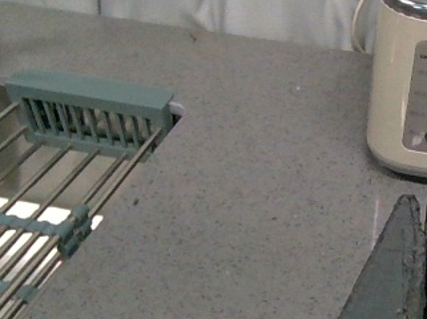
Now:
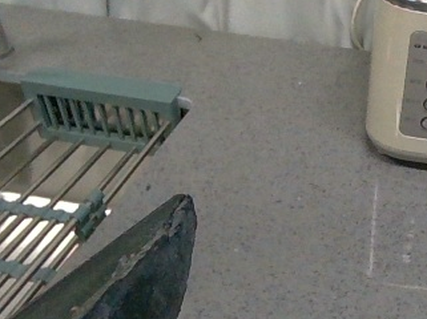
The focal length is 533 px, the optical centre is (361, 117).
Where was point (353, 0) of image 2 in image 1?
[354, 1]
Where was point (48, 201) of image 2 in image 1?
[36, 207]
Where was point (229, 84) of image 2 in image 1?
[224, 89]
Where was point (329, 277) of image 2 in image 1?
[326, 304]
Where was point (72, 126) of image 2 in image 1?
[60, 131]
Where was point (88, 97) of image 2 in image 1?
[76, 102]
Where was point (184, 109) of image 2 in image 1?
[176, 115]
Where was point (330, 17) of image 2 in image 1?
[331, 18]
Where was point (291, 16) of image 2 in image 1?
[290, 17]
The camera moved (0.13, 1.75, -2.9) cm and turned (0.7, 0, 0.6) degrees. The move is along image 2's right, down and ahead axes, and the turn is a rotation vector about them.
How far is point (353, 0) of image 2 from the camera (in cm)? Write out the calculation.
Match in image 1: (354, 1)
Lens distortion: small
With the camera's turn undone = (354, 1) rotated by (-0.7, 0, -0.6) degrees = (353, 8)
Shift in y = 8 − 0 = 8 px, too small to triangulate
Depth ≈ 74.8 cm
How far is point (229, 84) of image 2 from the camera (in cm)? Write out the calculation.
Match in image 1: (224, 89)
Lens distortion: small
With the camera's turn undone = (224, 89) rotated by (-0.7, 0, -0.6) degrees = (224, 97)
Shift in y = 97 − 84 = 13 px
Pixels from centre = 97 − 117 = -20 px
Depth = (focal length × move down − pixels from centre × move ahead) ÷ shift = (533 × 1.75 − (-20) × (-2.9)) ÷ 13 = (932.75 − 58) ÷ 13 = 874.75 ÷ 13 = 67.3 cm
